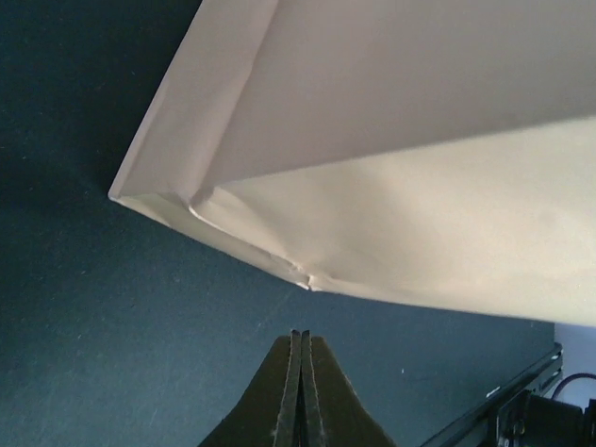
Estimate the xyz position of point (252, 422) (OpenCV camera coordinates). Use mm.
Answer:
(-7, 29, 53)

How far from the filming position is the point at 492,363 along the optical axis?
41.1 cm

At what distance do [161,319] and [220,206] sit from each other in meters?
0.076

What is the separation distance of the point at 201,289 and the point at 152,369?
0.036 m

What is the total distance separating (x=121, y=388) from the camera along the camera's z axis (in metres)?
0.133

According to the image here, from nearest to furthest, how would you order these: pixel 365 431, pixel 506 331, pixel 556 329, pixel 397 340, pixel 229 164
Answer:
pixel 365 431, pixel 229 164, pixel 397 340, pixel 506 331, pixel 556 329

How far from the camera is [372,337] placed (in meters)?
0.246

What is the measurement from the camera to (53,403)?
0.118 m

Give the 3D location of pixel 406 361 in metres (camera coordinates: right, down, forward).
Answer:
(0.082, 0.104, 0.278)

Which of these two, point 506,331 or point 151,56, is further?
point 506,331

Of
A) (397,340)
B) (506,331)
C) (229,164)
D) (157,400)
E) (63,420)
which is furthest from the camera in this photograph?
(506,331)

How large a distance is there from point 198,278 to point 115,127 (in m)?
0.067

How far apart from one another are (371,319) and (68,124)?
0.655 ft

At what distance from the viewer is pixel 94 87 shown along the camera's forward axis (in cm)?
12.8

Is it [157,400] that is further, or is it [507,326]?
[507,326]

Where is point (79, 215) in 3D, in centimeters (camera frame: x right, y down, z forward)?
(-7.4, -0.3, 12.4)

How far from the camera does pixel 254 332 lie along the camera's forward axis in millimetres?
176

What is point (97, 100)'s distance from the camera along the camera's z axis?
0.423 feet

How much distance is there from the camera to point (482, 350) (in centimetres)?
39.0

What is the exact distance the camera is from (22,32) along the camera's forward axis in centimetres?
11.4

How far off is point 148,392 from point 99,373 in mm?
21

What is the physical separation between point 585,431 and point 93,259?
0.516 m
